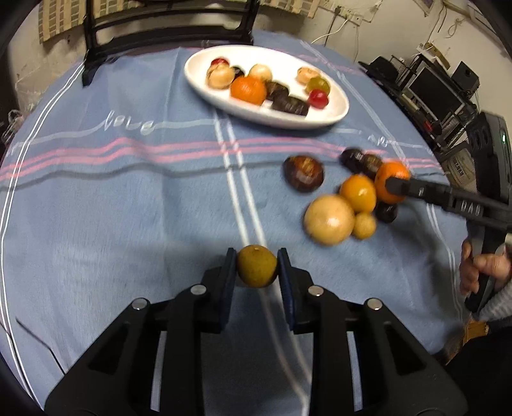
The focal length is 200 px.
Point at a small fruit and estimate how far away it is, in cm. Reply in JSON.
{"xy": [256, 265], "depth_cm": 10.2}
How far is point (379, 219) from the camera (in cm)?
19.7
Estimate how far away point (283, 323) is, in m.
0.127
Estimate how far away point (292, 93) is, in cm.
27.7
